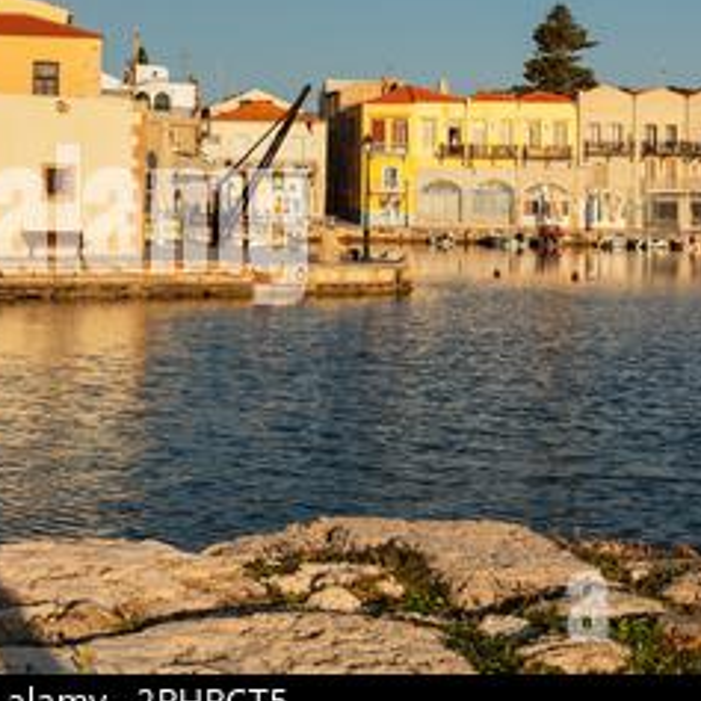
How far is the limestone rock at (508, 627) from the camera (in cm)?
749.6
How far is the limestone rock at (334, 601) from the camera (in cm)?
799.4
